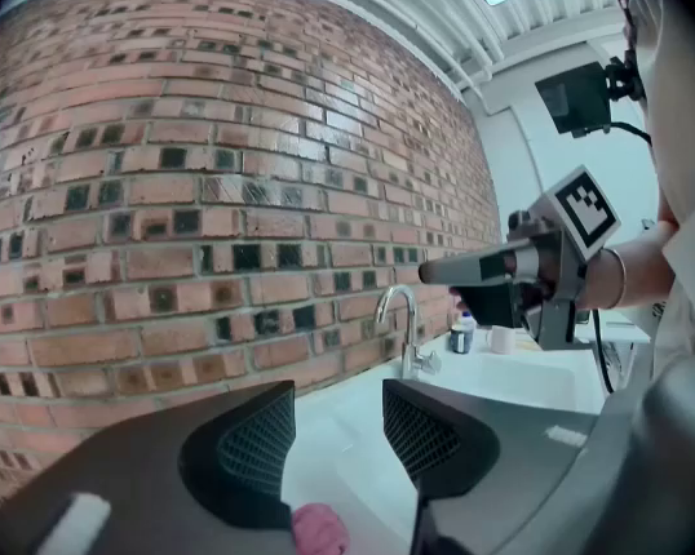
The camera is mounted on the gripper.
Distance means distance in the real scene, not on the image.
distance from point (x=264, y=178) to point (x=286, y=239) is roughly 125 millimeters
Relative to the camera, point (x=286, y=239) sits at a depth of 357 millimeters.
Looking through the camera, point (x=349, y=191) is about 448 millimeters away.
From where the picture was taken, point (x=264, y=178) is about 332 millimeters away.
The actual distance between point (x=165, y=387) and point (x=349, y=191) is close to 541 millimeters.
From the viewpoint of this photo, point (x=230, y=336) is 291 millimeters away.
